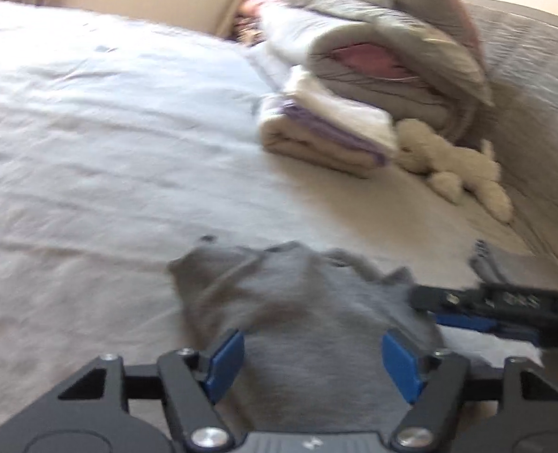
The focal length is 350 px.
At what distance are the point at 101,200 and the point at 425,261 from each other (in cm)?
37.2

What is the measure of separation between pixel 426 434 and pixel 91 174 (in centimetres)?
33.3

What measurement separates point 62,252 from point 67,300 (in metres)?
0.046

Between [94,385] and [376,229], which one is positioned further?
[376,229]

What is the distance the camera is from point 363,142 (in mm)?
496

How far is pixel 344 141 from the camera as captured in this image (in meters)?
0.497

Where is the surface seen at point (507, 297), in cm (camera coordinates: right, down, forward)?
(14.0, 4.2, 18.0)

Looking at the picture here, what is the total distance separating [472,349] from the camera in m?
0.295

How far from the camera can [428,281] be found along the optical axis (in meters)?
0.380

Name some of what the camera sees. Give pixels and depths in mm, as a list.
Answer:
- pale bed sheet (58, 134): 332 mm
- crumpled grey garment (297, 297): 196 mm

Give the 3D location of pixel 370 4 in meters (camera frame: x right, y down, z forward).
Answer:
(0.232, -0.615, 0.797)

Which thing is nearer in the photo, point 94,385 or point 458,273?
point 94,385

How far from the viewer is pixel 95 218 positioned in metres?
0.254

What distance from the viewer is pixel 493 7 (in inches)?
37.82

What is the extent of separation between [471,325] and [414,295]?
0.163 feet

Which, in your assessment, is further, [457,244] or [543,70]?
[543,70]

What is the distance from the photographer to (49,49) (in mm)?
586

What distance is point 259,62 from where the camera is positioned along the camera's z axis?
104.8cm
